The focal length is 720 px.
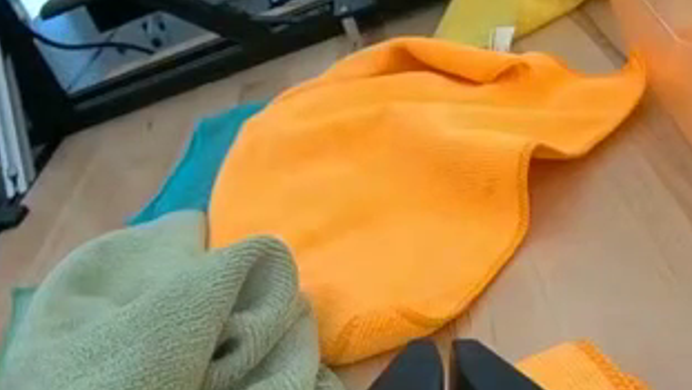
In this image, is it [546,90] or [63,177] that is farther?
[63,177]

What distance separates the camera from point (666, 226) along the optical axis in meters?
0.31

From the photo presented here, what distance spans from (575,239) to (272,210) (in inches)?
6.75

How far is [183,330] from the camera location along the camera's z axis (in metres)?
0.27

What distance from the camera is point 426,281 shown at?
0.33 meters

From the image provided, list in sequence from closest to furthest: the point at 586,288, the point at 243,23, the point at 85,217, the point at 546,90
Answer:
the point at 586,288, the point at 546,90, the point at 85,217, the point at 243,23

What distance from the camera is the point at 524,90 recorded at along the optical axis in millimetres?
429

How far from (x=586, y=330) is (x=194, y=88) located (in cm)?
53.7

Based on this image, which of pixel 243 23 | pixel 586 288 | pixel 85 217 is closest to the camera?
pixel 586 288

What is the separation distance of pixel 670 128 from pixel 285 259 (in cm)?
21.5

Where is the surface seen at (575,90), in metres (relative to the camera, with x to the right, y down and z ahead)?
(0.136, -0.061, 0.423)

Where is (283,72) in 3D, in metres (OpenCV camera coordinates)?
(-0.056, -0.111, 0.674)

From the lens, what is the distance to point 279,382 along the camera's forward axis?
28.7cm

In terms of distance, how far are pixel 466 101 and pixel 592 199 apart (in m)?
0.11

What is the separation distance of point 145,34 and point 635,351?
2.243 ft

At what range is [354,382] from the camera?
30.1cm

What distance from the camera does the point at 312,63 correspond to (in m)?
0.67

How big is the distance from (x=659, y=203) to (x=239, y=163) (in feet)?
0.81

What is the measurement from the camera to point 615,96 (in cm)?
40.8

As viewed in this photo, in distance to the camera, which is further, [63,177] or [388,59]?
[63,177]

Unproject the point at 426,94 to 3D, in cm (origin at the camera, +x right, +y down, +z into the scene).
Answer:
(4.9, -5.9, 43.6)

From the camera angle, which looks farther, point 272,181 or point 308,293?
point 272,181

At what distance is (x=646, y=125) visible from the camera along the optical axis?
14.96 inches
